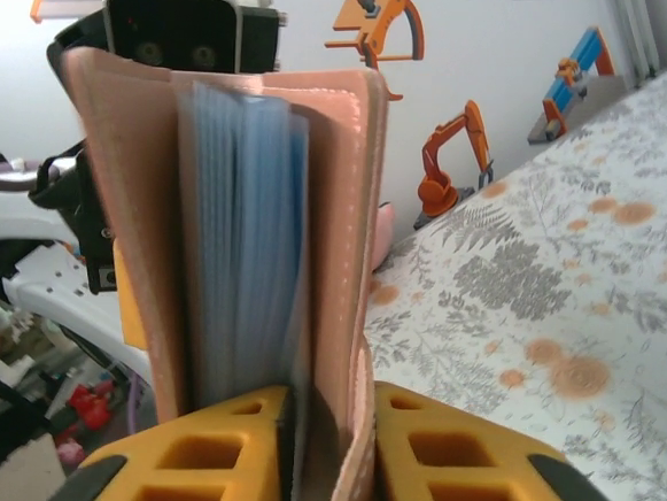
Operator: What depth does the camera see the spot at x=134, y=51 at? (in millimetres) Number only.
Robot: 149
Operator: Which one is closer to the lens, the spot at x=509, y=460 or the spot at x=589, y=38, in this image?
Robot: spot at x=509, y=460
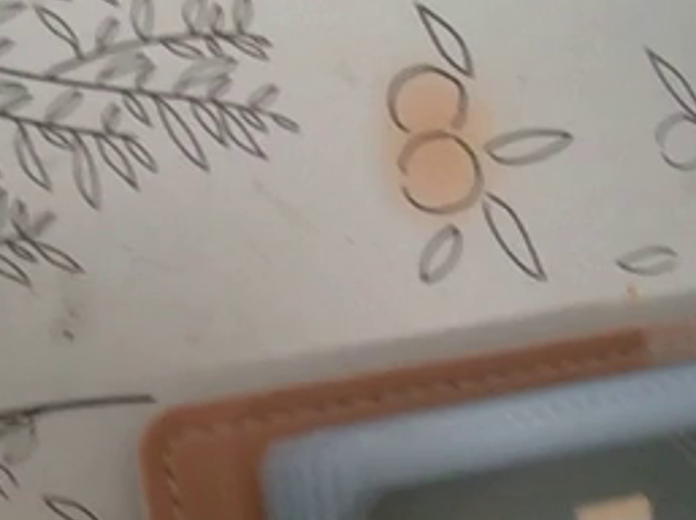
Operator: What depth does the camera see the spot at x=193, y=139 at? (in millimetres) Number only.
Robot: 113
